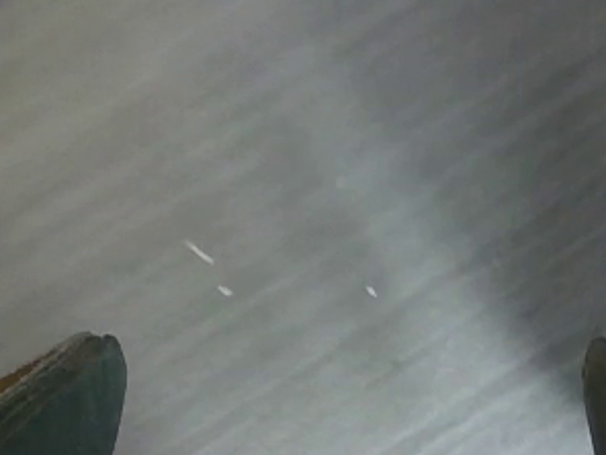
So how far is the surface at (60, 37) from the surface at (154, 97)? approximately 0.042 m
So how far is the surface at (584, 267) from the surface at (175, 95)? approximately 0.171 m
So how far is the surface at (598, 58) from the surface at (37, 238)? approximately 0.227 m
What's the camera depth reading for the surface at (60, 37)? approximately 0.317 m
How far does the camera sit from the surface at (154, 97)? approximately 0.315 m
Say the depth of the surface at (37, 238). approximately 0.315 m
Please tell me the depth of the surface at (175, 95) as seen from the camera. approximately 0.315 m
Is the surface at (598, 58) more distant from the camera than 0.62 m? no
